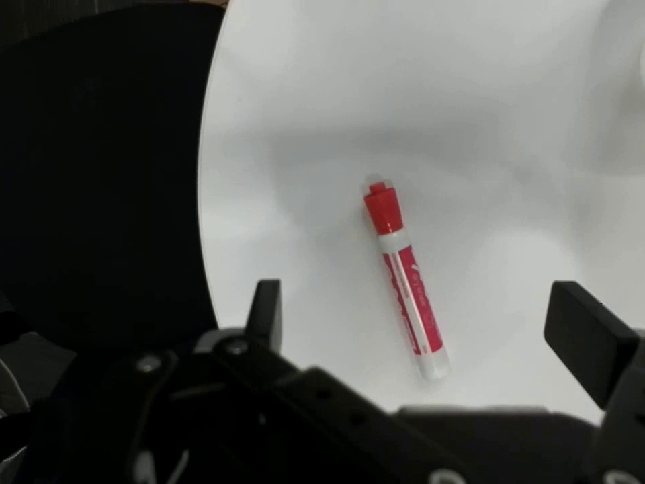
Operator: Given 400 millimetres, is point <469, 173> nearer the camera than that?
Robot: Yes
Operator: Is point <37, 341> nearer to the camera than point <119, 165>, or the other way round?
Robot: Pretty sure it's point <119, 165>.
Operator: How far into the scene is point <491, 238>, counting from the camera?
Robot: The depth is 282 millimetres.
